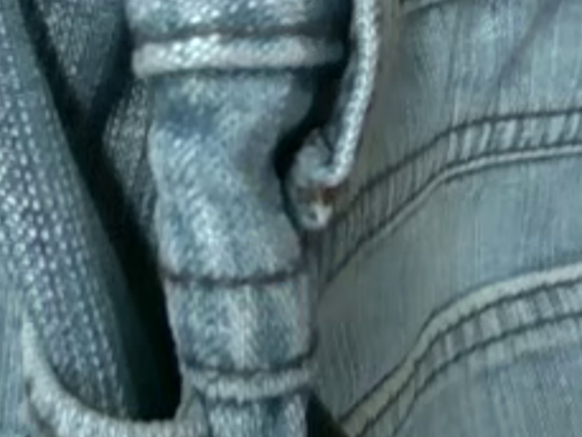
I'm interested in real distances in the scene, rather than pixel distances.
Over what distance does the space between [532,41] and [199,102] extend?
12.1cm

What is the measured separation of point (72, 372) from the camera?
0.240 ft

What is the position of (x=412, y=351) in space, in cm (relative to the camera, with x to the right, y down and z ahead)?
(2.5, 2.8, 18.1)

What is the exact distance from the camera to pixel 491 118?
0.599 feet

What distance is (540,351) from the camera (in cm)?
18.8

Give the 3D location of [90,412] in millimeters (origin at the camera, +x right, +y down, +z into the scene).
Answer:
(-17, 17, 71)

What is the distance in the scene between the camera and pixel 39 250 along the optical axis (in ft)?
0.242

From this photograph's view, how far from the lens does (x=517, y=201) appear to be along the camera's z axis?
18.8 centimetres

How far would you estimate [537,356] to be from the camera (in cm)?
18.8

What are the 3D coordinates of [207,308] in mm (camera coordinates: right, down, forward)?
(-8, 8, 74)

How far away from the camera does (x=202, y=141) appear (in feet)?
0.259

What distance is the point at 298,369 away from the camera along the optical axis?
75 millimetres

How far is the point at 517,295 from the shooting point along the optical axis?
188mm
